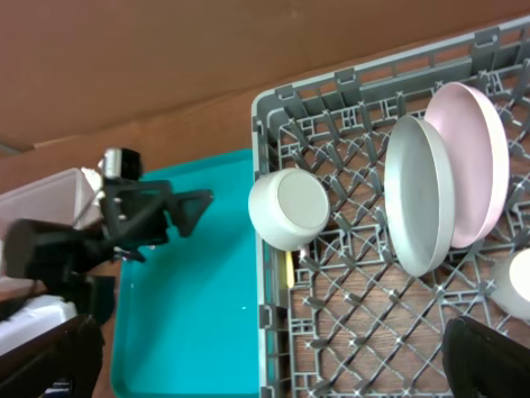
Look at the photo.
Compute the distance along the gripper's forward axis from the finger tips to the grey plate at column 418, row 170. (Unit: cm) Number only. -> 34.0
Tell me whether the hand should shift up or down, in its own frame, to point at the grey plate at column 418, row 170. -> down
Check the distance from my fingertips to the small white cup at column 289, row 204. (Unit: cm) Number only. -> 38.7
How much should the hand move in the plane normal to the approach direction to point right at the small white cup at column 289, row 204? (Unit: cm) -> 2.0 to the right / 13.2 down
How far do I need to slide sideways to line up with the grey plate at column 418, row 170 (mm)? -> 172 to the right
